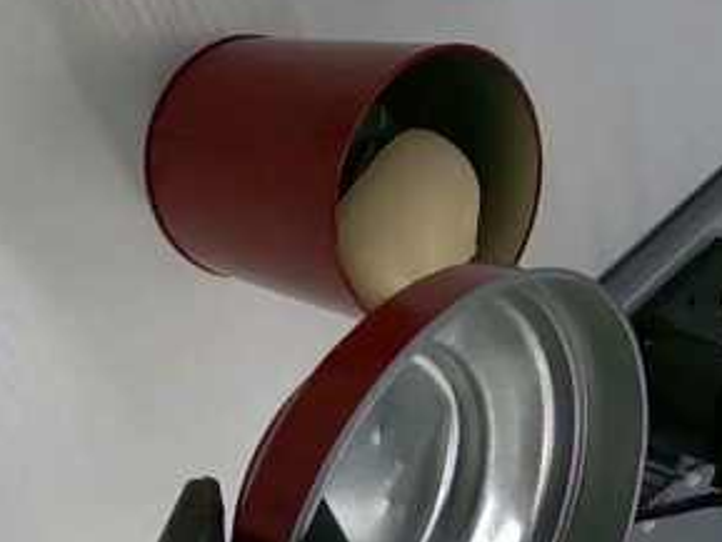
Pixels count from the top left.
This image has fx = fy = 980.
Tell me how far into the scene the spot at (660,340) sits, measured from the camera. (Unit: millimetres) 530
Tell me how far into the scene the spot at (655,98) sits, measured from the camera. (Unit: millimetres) 520
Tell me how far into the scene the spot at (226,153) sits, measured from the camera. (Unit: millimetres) 297
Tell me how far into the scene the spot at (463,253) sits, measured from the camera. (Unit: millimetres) 302
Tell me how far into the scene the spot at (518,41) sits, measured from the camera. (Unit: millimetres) 441
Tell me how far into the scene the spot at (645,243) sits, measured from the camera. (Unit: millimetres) 549
